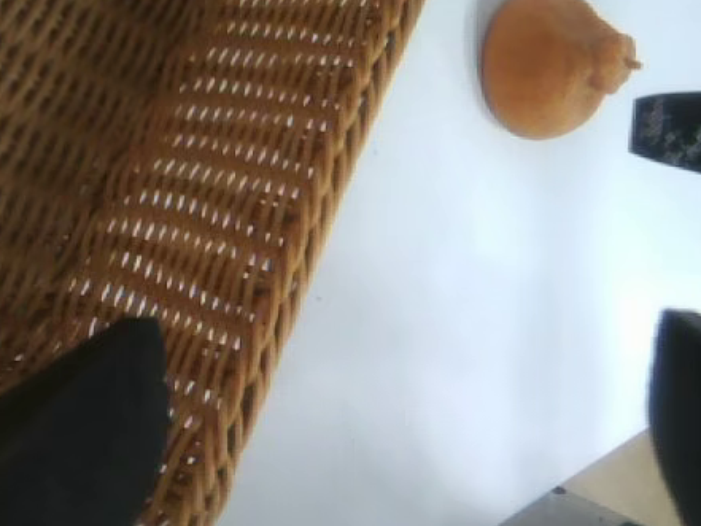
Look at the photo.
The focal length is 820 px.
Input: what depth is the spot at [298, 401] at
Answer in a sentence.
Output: The image puts the spot at [298, 401] at a depth of 39.1 cm.
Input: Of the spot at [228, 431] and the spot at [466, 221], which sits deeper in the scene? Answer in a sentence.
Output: Checking the spot at [228, 431] against the spot at [466, 221], the farther from the camera turns out to be the spot at [466, 221].
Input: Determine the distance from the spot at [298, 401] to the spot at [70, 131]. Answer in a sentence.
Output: The distance of the spot at [298, 401] from the spot at [70, 131] is about 17.3 cm.
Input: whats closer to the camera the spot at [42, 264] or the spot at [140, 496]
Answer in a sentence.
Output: Between the spot at [42, 264] and the spot at [140, 496], the lens is nearest to the spot at [140, 496].
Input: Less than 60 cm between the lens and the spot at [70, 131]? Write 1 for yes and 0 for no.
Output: 1
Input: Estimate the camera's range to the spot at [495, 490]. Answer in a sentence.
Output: In camera coordinates, the spot at [495, 490] has a depth of 52.0 cm.
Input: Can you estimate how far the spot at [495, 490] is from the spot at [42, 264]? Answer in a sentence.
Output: The Euclidean distance from the spot at [42, 264] to the spot at [495, 490] measures 34.2 cm.
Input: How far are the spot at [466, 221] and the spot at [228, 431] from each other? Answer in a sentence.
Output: Going straight from the spot at [466, 221] to the spot at [228, 431] covers 24.9 cm.
